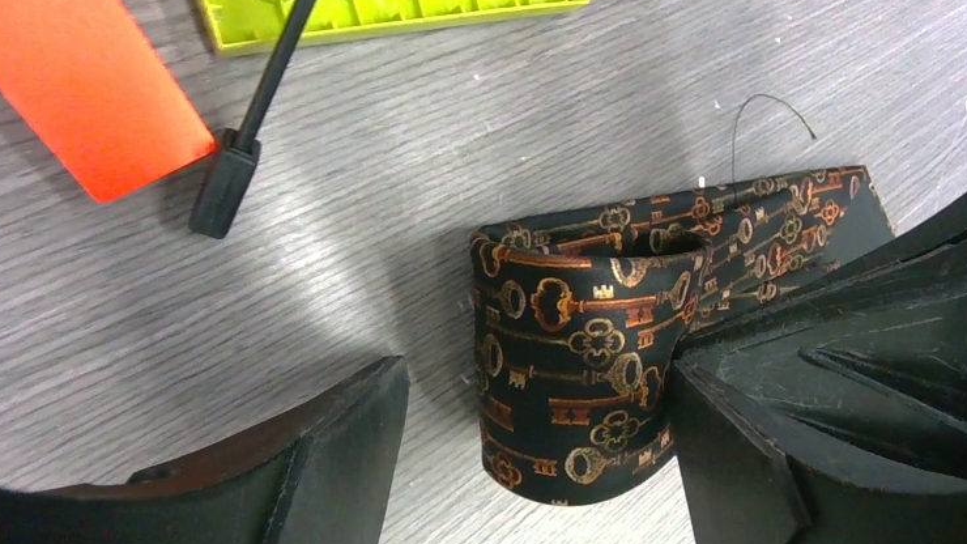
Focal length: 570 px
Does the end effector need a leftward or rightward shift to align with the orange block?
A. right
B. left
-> B
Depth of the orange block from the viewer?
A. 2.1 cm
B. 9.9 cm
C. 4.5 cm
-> B
